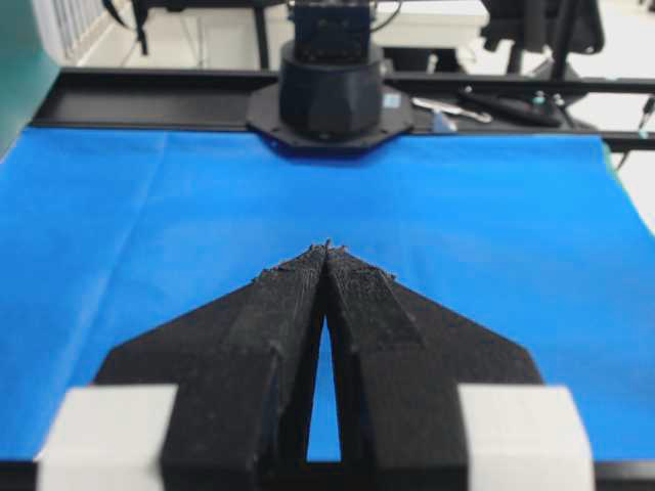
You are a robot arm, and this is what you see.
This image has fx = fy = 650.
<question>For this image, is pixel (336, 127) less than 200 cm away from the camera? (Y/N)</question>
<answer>Y</answer>
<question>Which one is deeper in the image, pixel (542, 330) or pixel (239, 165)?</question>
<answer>pixel (239, 165)</answer>
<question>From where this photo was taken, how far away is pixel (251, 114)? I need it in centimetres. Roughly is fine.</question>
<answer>82</answer>
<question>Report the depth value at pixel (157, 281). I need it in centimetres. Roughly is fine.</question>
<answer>56</answer>
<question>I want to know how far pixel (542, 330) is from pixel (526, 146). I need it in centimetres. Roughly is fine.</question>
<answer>33</answer>
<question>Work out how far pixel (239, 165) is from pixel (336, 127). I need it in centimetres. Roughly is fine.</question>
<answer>12</answer>
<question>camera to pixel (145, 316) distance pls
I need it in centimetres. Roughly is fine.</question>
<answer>53</answer>
